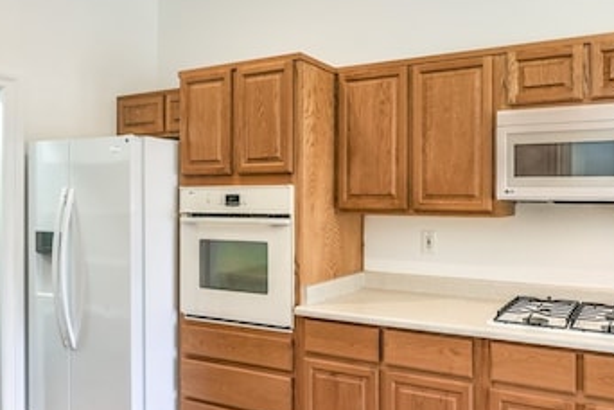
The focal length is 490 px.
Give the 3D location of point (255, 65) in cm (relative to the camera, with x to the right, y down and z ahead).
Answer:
(-23, -72, 265)

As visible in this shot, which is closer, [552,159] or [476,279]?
[552,159]

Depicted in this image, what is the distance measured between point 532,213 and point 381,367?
1.07 m

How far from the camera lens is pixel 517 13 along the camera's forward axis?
239cm

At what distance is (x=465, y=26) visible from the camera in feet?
8.44

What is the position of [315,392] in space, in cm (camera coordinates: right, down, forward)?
(6, 91, 242)

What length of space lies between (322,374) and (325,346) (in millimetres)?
144

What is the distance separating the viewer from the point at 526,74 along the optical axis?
2.06 m

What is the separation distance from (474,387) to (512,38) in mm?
1734

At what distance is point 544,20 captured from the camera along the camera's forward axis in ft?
7.57

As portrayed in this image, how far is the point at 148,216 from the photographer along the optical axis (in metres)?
2.88

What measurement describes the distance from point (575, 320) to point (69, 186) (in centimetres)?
276

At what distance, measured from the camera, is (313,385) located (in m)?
2.42

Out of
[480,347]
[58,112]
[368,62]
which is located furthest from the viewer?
[58,112]

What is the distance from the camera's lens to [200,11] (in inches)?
153

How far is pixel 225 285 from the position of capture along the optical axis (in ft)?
9.07

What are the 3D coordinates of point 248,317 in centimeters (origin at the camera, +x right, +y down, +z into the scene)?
(-27, 58, 265)

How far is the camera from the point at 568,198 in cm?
190

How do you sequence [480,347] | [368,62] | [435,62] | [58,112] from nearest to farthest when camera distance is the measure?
[480,347] < [435,62] < [368,62] < [58,112]

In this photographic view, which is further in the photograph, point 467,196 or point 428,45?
point 428,45

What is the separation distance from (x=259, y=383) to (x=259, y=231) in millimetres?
785

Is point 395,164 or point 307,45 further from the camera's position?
point 307,45

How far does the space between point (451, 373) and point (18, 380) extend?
105 inches
